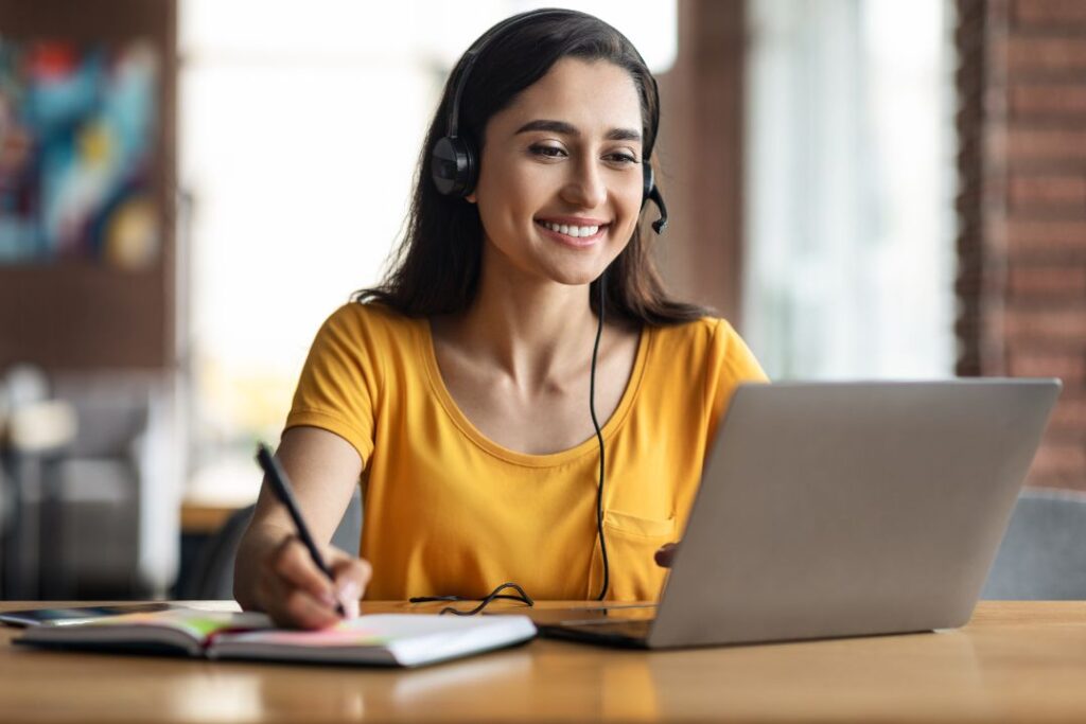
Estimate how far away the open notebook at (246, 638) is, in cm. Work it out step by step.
Edge pixels: (22, 632), (528, 642)
Physical size ~ 34.3 cm
Size in pixels = sqrt((528 - 22)**2 + (642 - 632)**2) = 506 px
Focal length ~ 2660 px
Distance = focal length * physical size / size in pixels = 2660 * 34.3 / 506 = 180.3 cm
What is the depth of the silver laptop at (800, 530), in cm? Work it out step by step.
Edge pixels: (540, 632), (1060, 385)
Physical size ~ 39.5 cm
Size in pixels = sqrt((1060 - 540)**2 + (632 - 385)**2) = 576 px
Distance = focal length * physical size / size in pixels = 2660 * 39.5 / 576 = 182.4 cm
